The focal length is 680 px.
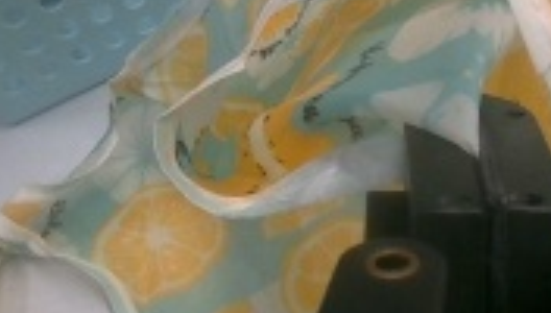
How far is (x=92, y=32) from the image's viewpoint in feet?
0.99

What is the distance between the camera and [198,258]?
25.9 centimetres

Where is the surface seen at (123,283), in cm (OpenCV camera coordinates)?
(-5.2, 4.5, 26.1)

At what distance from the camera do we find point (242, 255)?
255mm

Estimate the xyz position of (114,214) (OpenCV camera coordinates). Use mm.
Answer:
(-60, 22, 279)

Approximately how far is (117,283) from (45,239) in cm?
3.6

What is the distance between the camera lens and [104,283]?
0.26m

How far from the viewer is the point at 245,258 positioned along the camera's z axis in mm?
254

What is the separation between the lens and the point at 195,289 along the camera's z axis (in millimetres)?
254

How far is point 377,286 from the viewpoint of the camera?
0.07 metres

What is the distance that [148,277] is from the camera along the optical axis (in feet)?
0.85

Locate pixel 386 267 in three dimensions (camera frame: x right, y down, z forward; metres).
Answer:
(0.012, 0.012, 0.073)

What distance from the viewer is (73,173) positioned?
0.29 metres
